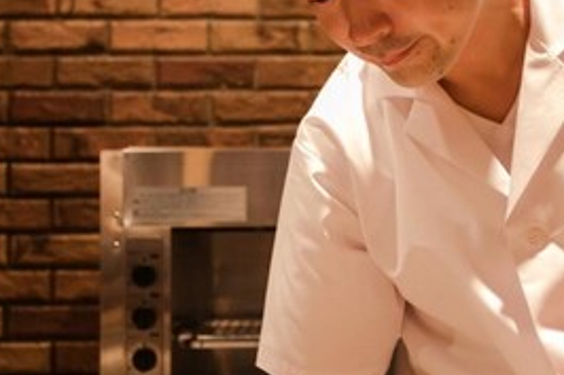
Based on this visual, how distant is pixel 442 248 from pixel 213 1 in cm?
164

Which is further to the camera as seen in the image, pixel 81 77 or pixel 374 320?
pixel 81 77

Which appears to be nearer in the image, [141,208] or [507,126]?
[507,126]

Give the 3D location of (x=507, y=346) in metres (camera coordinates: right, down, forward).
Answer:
(0.28, 0.20, 1.58)

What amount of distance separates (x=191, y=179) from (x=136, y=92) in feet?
1.76

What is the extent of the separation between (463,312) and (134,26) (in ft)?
5.64

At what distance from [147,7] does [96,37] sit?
146mm

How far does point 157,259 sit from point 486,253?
118 cm

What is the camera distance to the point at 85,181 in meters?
3.13

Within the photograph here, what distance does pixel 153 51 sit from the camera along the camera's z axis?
10.3 feet

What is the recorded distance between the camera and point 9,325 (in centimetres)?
313

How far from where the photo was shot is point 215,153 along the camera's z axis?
105 inches

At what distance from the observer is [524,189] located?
1578 mm

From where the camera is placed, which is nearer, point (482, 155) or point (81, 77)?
point (482, 155)

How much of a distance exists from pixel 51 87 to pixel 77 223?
34 centimetres

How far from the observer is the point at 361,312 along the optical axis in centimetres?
168

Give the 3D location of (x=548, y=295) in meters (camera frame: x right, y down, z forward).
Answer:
(0.33, 0.13, 1.58)

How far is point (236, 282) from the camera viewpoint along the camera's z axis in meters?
3.01

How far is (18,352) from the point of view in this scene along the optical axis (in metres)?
3.12

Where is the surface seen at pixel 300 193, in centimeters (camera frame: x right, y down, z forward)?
(2, 1, 171)

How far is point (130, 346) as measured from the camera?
8.79 ft
